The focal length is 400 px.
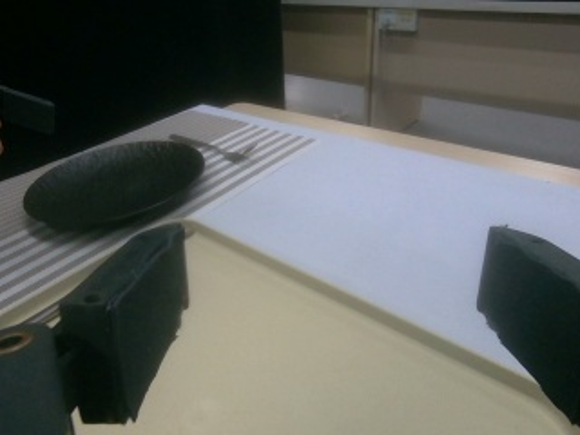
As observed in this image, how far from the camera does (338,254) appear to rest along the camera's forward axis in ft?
1.223

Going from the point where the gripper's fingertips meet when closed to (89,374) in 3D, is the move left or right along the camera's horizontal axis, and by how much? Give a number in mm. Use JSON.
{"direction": "left", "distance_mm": 44}

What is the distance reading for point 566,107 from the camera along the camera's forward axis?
4.611ft

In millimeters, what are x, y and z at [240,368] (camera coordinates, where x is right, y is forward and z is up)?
(-34, 270, -103)

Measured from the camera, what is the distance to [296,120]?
70.4 centimetres

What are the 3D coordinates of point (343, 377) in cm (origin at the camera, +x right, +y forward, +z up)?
(3.5, 25.9, -10.6)

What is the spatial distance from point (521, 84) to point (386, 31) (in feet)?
1.807

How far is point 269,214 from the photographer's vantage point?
438mm

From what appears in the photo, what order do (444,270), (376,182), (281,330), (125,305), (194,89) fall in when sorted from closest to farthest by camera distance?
(125,305) < (281,330) < (444,270) < (376,182) < (194,89)

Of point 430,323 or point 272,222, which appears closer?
point 430,323

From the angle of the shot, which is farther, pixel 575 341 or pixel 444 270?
pixel 444 270

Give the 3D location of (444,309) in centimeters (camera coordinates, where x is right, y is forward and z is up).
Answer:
(12.3, 30.9, -7.2)

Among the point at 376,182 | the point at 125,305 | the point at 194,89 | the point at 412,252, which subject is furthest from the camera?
the point at 194,89

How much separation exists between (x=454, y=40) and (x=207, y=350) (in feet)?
5.156

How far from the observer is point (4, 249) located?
1.356 feet

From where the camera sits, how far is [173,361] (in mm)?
277

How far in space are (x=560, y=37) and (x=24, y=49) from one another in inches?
60.59

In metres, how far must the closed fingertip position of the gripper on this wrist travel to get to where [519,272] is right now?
0.048

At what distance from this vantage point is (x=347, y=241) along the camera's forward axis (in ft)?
1.273

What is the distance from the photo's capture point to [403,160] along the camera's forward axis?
53.0 centimetres

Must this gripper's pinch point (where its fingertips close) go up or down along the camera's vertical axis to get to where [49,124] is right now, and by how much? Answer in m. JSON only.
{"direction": "up", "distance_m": 0.082}

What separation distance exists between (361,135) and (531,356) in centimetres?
57.4

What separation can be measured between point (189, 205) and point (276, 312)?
20.7 cm

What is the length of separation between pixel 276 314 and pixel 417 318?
10.9 centimetres

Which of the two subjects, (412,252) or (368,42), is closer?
(412,252)

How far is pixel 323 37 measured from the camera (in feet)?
5.712

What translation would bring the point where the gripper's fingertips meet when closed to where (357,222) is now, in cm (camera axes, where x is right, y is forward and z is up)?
(6.1, 30.4, 0.2)
